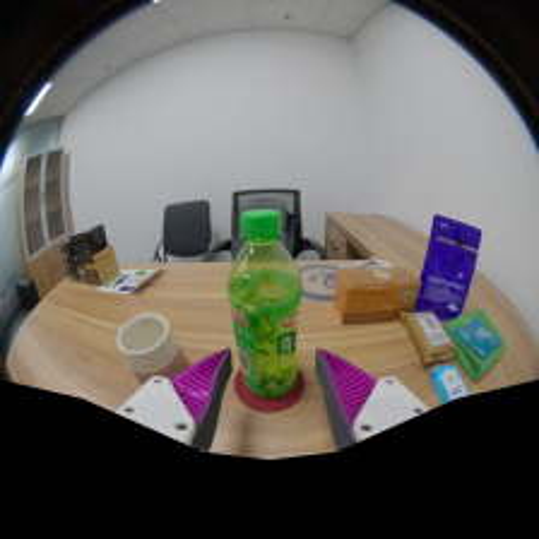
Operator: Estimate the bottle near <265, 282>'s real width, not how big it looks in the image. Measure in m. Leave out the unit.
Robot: 0.049
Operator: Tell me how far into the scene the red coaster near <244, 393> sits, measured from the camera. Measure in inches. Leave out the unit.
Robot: 8.6
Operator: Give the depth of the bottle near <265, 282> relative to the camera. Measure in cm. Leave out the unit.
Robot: 14.3
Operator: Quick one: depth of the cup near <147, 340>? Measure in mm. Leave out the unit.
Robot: 239
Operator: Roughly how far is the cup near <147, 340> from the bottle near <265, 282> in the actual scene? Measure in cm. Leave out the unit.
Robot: 21.0
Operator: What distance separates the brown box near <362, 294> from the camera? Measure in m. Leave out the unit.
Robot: 0.301
